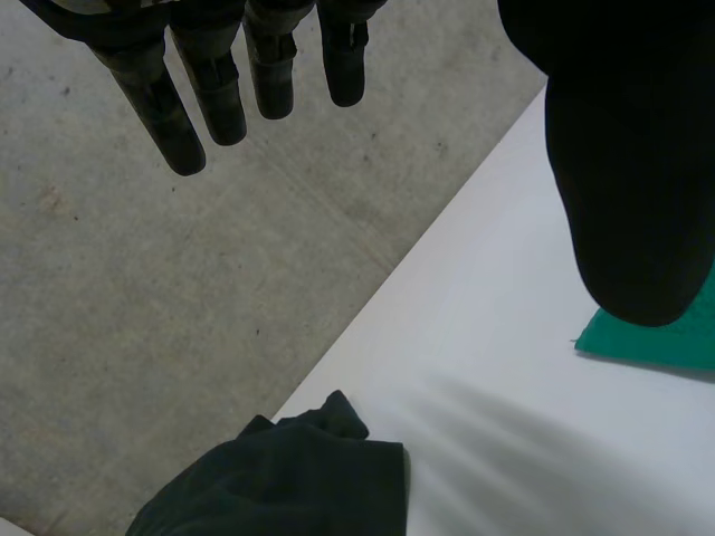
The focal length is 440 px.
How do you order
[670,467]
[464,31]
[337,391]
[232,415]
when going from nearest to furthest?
[670,467] → [337,391] → [232,415] → [464,31]

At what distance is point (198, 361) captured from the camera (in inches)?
23.93

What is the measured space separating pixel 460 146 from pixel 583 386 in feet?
1.83

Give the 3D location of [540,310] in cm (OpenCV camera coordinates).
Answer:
(14.7, 3.2, 35.5)

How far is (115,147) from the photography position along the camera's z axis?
57.0 cm

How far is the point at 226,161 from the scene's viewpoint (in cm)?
61.8

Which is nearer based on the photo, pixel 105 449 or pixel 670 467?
pixel 670 467

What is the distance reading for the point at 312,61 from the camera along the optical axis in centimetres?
65.8

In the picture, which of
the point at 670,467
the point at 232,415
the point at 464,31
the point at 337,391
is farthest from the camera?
the point at 464,31

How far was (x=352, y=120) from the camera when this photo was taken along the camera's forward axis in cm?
68.2

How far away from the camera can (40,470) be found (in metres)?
0.55

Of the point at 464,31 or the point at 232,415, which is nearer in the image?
the point at 232,415

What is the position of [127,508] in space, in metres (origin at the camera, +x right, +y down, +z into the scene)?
(-0.308, 0.316, 0.579)

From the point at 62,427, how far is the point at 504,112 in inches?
32.71

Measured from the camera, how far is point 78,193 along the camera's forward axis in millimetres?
556

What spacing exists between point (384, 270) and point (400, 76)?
31.7cm

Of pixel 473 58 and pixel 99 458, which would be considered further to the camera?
pixel 473 58

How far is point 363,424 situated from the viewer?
0.42m

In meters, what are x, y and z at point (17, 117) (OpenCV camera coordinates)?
(-0.418, -0.189, 0.533)

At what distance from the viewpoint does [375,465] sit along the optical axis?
331mm

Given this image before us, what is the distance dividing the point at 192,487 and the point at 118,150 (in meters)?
0.44

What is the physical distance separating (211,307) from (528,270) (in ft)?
1.38

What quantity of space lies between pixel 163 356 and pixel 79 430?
0.439 ft
